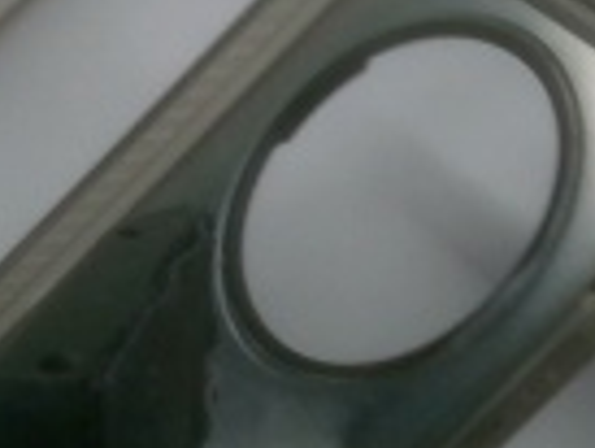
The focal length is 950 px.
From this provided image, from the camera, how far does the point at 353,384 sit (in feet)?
0.59

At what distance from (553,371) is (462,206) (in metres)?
0.04

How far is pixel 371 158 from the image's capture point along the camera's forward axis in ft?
0.68

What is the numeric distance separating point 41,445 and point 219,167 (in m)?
0.16

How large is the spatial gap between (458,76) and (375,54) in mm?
23

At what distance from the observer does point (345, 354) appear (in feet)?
0.61

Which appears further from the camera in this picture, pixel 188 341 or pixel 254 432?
pixel 254 432

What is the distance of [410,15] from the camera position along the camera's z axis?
0.22 meters

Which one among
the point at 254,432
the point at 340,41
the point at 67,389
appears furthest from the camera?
the point at 340,41

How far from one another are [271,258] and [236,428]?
0.04m

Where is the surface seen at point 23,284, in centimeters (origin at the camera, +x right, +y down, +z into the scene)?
(-6.6, 1.5, 24.0)

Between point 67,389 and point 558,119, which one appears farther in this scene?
point 558,119

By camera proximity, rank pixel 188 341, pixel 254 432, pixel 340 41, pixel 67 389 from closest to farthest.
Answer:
1. pixel 67 389
2. pixel 188 341
3. pixel 254 432
4. pixel 340 41

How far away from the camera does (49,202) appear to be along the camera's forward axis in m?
0.25

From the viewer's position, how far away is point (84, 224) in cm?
23.8

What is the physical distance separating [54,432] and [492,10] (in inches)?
6.39

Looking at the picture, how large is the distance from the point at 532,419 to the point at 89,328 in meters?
0.11

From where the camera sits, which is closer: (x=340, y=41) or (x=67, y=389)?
(x=67, y=389)

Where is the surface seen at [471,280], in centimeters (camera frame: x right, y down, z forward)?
(3.4, 1.1, 18.1)

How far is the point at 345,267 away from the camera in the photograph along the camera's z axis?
197mm

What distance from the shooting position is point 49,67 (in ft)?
0.92

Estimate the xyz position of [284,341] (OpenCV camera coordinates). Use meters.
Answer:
(-0.002, 0.024, 0.195)

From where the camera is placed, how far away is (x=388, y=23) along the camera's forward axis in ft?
0.72
